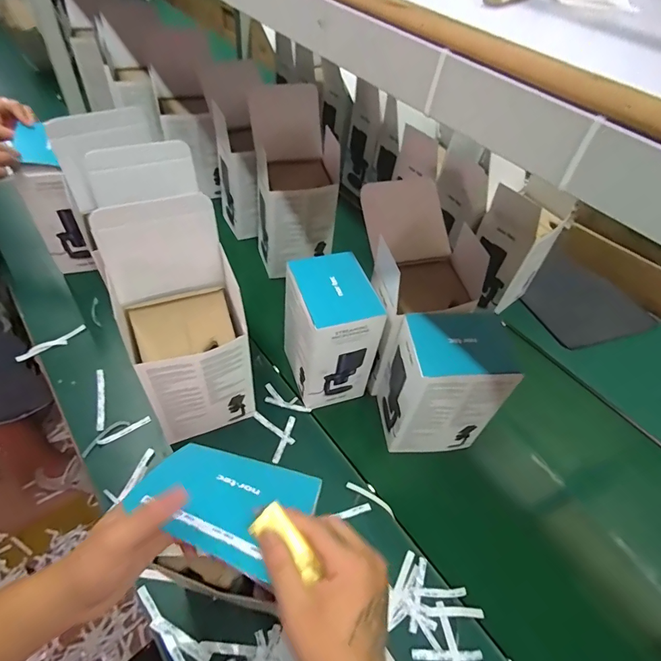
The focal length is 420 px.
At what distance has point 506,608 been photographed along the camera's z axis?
0.90 metres

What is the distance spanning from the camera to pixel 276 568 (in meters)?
0.30

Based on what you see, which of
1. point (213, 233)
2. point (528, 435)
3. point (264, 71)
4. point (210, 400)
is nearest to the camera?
point (213, 233)

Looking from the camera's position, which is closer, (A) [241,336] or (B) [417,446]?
(A) [241,336]

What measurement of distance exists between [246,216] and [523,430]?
4.046 ft

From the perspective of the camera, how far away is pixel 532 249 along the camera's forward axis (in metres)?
0.79

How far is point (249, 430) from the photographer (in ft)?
2.39

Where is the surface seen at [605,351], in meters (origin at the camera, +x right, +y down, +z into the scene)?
(0.775, 0.058, 1.185)

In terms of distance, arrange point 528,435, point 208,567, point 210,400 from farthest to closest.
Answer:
point 528,435, point 210,400, point 208,567

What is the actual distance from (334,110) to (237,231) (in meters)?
0.50

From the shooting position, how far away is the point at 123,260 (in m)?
0.54

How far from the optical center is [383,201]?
70.8 cm

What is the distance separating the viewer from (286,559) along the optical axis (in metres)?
0.30

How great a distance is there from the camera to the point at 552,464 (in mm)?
1491

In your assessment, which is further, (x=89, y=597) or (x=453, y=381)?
(x=453, y=381)

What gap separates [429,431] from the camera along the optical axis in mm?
679

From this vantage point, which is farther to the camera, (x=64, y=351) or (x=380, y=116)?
(x=380, y=116)

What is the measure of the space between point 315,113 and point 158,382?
60.3 centimetres

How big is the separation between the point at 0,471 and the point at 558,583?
1.64m

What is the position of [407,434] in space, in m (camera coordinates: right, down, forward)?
(0.125, 0.167, 0.679)

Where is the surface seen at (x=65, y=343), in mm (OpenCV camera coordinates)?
(-514, 25, 814)

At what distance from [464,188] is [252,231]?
1.703ft

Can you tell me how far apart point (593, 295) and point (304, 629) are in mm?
951
